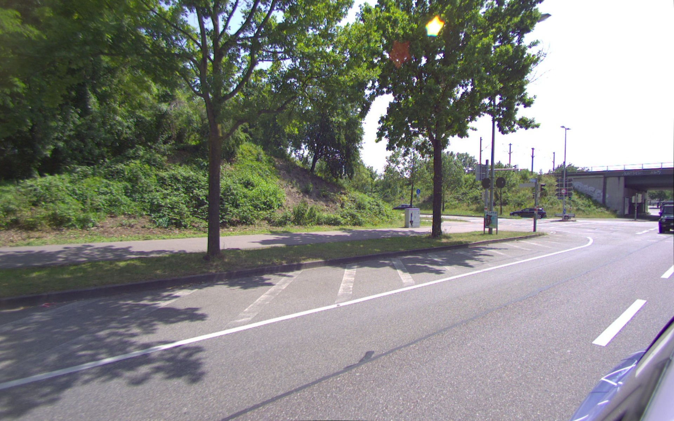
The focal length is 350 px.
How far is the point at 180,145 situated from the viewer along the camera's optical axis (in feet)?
64.2

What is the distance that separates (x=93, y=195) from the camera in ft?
43.1

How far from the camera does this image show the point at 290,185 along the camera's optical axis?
22343mm

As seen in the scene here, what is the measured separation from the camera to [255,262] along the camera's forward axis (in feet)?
27.0

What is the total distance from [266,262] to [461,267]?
4860 mm

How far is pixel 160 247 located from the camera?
10075 mm

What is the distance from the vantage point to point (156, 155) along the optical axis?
17.4 m

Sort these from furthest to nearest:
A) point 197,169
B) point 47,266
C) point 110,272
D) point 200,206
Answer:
point 197,169, point 200,206, point 47,266, point 110,272

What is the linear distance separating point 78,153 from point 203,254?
12563 millimetres

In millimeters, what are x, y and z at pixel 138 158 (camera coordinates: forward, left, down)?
(16534, 9205, -2188)

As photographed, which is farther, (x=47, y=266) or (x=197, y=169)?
(x=197, y=169)

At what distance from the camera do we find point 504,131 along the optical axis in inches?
547

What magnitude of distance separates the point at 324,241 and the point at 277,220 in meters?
4.91

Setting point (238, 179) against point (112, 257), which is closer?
point (112, 257)

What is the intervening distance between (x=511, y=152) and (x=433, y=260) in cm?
7951

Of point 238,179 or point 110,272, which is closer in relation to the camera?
point 110,272

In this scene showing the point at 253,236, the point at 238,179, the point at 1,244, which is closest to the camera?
the point at 1,244

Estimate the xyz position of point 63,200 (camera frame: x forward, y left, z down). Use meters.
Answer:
(12.57, 9.70, -0.21)

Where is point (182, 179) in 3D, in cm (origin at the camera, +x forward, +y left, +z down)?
(1625, 702, -123)

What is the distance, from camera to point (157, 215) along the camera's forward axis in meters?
13.7

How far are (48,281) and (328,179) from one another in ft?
72.5

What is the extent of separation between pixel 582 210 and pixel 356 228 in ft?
161

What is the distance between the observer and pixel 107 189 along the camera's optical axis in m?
13.7
